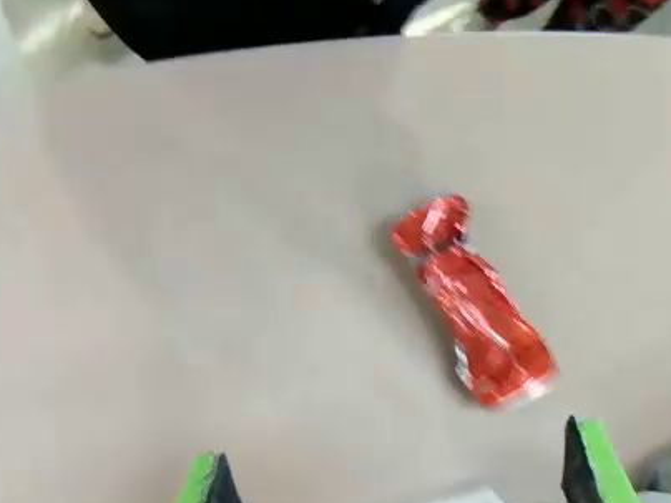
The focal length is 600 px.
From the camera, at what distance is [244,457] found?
1.070 ft

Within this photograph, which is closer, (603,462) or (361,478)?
(603,462)

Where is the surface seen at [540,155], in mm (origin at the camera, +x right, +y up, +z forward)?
(146, 71, 412)

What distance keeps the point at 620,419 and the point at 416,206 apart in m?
0.20

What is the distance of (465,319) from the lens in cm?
32.7

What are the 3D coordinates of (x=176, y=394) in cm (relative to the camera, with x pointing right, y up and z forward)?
(-9.2, -8.0, 33.0)

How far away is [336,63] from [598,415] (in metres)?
0.30

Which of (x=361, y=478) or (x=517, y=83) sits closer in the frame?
(x=361, y=478)

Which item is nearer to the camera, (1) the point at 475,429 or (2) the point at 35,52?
(1) the point at 475,429

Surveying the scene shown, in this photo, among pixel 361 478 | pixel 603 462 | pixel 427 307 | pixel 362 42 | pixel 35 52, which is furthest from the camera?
pixel 35 52

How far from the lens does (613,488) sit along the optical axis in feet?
0.34

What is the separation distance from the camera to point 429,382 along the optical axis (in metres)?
0.35

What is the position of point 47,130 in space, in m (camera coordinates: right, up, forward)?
(-0.189, 0.081, 0.360)

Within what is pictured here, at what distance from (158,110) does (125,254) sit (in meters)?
0.10

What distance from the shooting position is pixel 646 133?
437mm

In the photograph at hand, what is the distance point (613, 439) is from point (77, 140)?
0.40 m

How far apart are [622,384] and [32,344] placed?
1.250 feet

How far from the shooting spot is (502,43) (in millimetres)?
436

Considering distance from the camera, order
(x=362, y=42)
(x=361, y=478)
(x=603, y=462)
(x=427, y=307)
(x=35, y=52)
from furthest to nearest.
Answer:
(x=35, y=52)
(x=362, y=42)
(x=427, y=307)
(x=361, y=478)
(x=603, y=462)

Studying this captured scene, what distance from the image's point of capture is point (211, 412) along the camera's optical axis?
1.084 feet

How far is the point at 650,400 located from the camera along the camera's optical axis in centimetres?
37.2

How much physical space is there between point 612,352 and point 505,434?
0.10 m

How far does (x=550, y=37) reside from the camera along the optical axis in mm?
447
